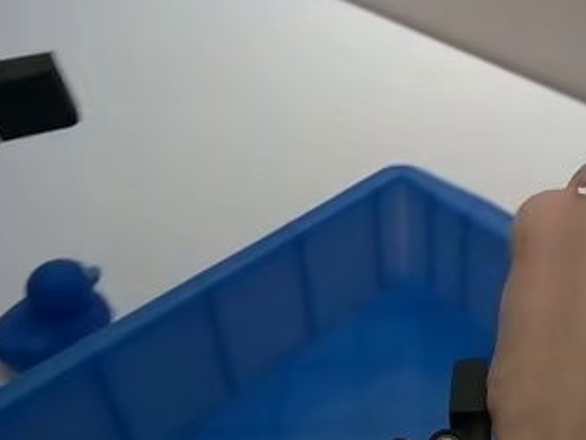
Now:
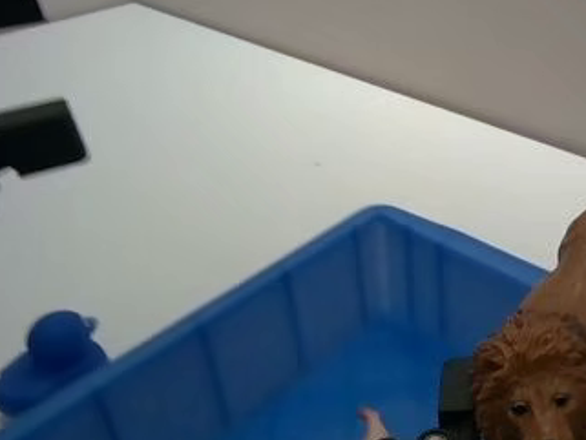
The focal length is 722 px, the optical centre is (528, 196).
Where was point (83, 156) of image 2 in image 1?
[74, 120]
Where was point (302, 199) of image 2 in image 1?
[319, 147]
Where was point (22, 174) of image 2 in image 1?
[5, 140]
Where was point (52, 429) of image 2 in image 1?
[44, 397]
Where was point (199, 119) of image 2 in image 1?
[216, 53]
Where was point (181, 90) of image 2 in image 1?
[198, 20]
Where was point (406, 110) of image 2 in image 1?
[431, 55]
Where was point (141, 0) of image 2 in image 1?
out of view
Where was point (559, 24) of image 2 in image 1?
out of view
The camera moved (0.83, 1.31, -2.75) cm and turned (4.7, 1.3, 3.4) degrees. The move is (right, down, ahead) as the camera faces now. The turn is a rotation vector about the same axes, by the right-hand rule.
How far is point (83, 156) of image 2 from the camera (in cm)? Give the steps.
In image 1: (74, 120)
Lens distortion: small
Without the rotation = (74, 120) rotated by (-4.7, -1.3, -3.4) degrees = (51, 207)
Parallax in y = 207 − 156 = 51 px
Pixels from centre = 207 − 196 = 11 px
Depth = (focal length × move down − pixels from centre × move ahead) / parallax = (722 × 1.31 − 11 × (-2.75)) / 51 = (945.82 − (-30.25)) / 51 = 976.07 / 51 = 19.1 cm
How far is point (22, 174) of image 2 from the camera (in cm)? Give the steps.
In image 1: (5, 140)
Lens distortion: too large to triangulate
Depth by eye ≈ 19.2 cm
